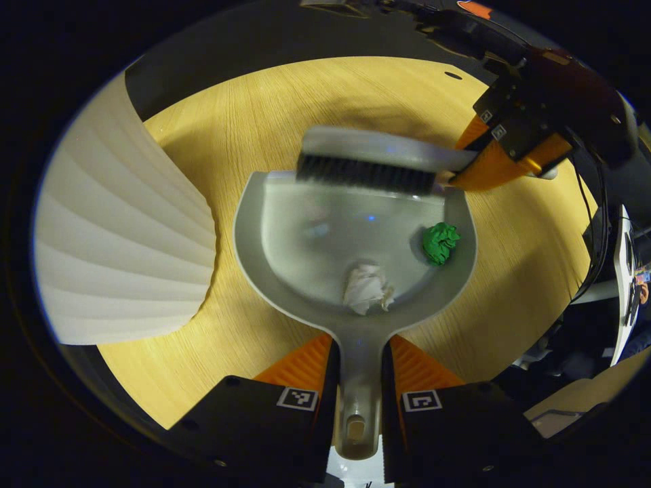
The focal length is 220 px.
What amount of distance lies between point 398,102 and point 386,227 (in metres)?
0.275

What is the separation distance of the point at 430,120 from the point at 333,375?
37.5 centimetres

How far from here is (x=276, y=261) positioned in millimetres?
172

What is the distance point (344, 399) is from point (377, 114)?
367 millimetres

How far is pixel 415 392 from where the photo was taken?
64mm

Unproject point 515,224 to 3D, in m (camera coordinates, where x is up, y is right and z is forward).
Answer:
(0.031, 0.245, 0.201)

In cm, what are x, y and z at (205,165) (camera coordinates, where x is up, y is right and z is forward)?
(11.2, -15.8, 23.2)

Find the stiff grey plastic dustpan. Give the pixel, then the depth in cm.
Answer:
[304, 237], 17.7 cm

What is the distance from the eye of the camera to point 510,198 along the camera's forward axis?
8.41 inches

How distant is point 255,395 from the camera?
6.4cm

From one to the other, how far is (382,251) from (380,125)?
8.26 inches

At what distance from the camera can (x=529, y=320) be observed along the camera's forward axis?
16.1cm

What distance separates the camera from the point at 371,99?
0.896ft

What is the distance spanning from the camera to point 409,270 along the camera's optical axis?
0.545ft

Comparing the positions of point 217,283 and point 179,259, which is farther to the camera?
point 217,283

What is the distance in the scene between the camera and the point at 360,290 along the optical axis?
15.6 centimetres

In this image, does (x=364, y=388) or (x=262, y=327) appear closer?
(x=364, y=388)
